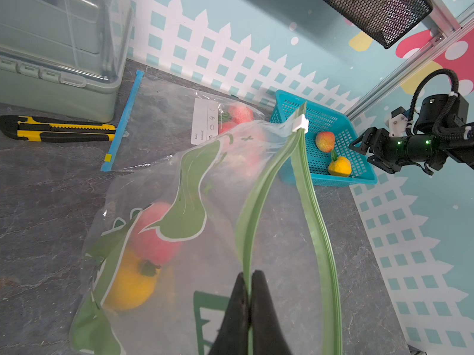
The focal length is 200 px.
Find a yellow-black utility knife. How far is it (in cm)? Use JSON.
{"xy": [31, 128], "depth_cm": 30.4}
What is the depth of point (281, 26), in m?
0.514
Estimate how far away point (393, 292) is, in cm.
63.0
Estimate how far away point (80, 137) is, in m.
0.339
